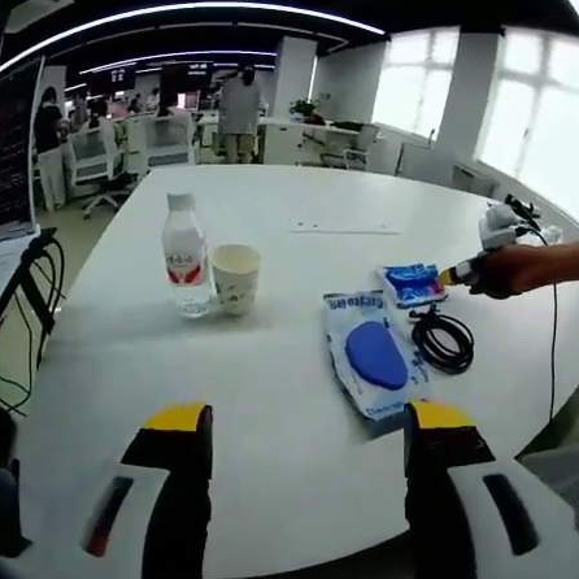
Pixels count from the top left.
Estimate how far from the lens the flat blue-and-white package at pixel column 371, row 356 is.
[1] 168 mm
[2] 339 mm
2
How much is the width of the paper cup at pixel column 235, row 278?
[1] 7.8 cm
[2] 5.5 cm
2
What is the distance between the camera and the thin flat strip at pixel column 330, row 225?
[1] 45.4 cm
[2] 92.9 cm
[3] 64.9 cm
3
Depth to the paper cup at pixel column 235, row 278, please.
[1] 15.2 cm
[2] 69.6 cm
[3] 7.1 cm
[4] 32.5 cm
4
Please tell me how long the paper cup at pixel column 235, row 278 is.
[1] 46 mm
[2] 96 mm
2
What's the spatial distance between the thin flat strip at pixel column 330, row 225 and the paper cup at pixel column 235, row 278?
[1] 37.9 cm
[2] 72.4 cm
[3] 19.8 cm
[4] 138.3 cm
1
